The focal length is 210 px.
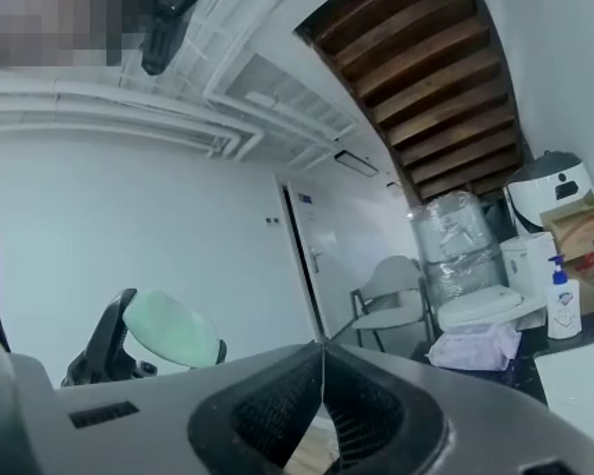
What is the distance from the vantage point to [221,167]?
6.928 ft

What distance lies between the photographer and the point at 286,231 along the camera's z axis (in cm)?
246.5

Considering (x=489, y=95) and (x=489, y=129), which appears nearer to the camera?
(x=489, y=95)

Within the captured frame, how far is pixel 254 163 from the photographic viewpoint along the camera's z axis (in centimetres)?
244.7

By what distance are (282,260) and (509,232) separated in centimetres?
219.3

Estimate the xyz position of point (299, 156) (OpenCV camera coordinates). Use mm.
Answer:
(15, -1082, 2709)

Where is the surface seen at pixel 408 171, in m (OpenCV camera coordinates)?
(1.193, -0.724, 2.028)

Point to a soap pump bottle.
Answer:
(558, 297)

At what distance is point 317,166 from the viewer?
10.696 ft

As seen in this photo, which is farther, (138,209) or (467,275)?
(138,209)

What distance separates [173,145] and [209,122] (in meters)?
0.430

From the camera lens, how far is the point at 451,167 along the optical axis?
5.777ft

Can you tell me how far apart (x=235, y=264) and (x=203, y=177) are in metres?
0.897

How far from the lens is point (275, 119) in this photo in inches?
73.88

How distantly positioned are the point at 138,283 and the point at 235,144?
4.972ft

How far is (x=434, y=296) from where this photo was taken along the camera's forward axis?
4.093ft

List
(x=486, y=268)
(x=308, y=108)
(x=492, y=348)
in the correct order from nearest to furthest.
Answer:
(x=492, y=348) < (x=486, y=268) < (x=308, y=108)

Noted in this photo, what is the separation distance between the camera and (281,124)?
6.406 ft
